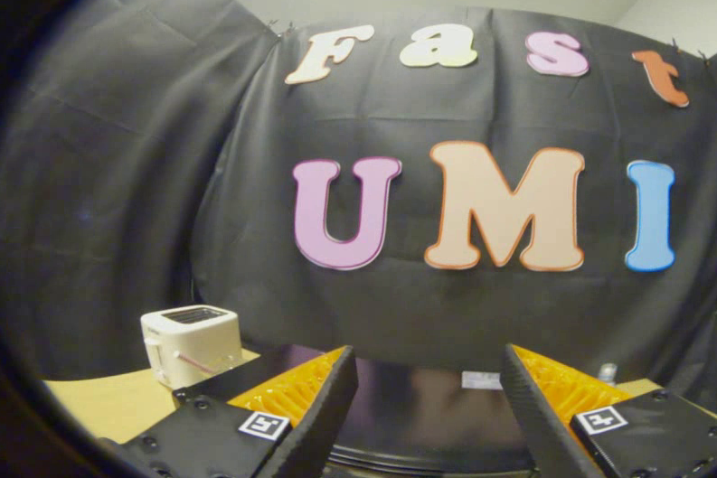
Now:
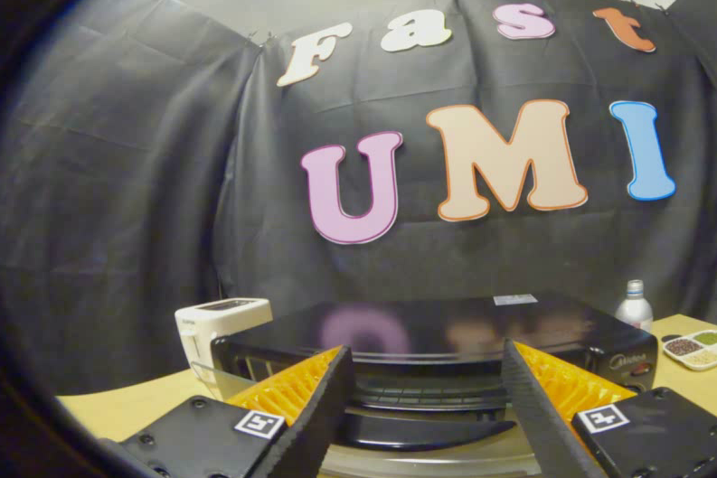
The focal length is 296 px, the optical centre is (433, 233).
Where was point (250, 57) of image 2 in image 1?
[265, 46]
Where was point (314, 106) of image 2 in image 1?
[316, 112]
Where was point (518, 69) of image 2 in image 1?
[540, 108]
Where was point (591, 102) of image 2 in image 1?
[609, 157]
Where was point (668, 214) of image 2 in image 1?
[659, 287]
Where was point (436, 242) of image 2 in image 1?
[418, 283]
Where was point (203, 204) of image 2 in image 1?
[188, 198]
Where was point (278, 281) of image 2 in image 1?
[251, 288]
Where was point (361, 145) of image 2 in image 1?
[357, 167]
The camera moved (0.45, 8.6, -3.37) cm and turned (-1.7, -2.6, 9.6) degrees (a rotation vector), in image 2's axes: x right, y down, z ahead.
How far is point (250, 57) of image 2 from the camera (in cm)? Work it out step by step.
Match in image 1: (265, 46)
Lens distortion: too large to triangulate
Estimated depth ≈ 82.1 cm
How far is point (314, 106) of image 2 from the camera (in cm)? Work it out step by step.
Match in image 1: (316, 112)
Lens distortion: too large to triangulate
Estimated depth ≈ 74.8 cm
